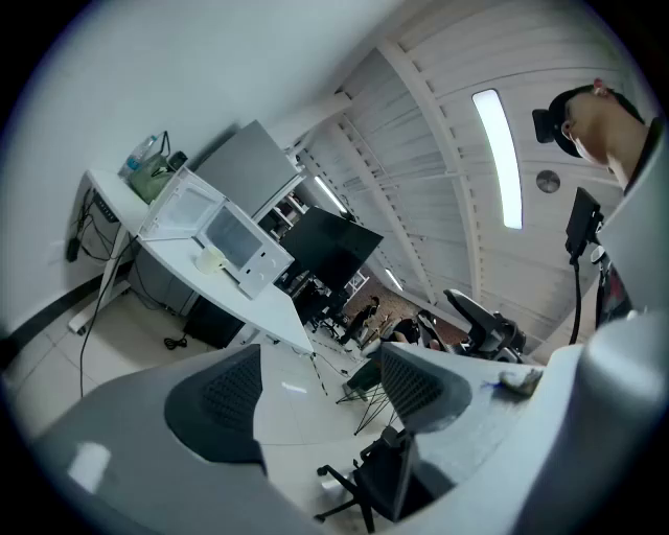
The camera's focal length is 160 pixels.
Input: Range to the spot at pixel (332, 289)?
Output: That's 1496mm.
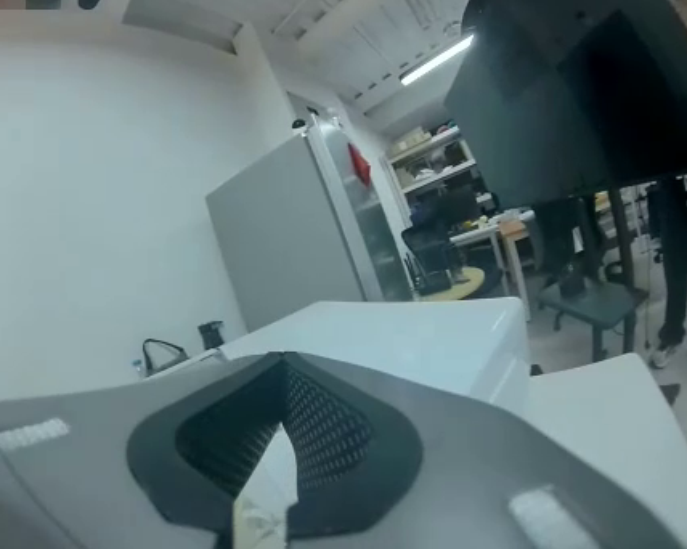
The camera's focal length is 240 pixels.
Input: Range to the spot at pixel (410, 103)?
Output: That's 2998mm.
